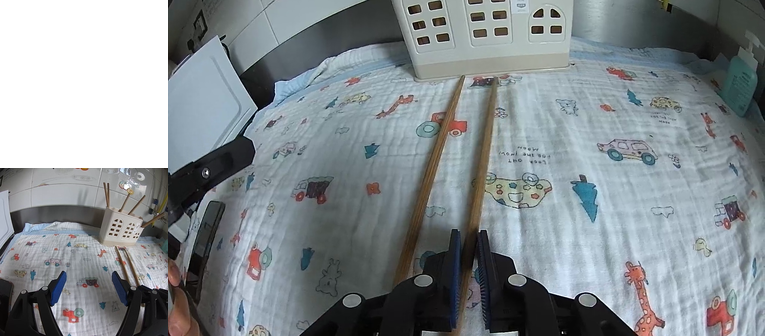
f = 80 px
* **sensor-to-holder seen at (120,231) distance (mm):** 268
* **range the spot at pixel (97,253) to the holder seen at (120,231) (mm):** 123
* **the spot at pixel (97,253) vs the spot at pixel (70,278) farther:** spot at pixel (97,253)
* **Distance (the spot at pixel (47,239), the spot at pixel (109,313)) (mm):** 318
